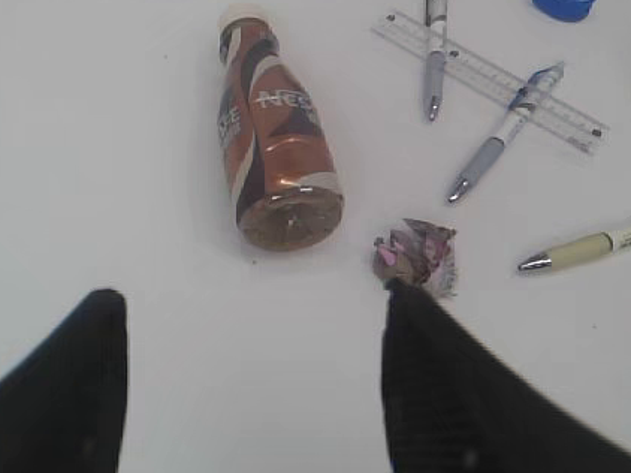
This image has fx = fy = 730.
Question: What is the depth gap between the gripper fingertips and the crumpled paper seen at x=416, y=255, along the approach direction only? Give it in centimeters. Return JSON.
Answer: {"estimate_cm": 23.4}

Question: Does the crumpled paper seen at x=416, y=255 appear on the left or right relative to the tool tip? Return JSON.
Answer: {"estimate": "right"}

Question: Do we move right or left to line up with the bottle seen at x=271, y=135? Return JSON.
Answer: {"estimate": "right"}

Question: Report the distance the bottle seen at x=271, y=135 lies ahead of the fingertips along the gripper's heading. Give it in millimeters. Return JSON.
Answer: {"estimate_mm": 253}

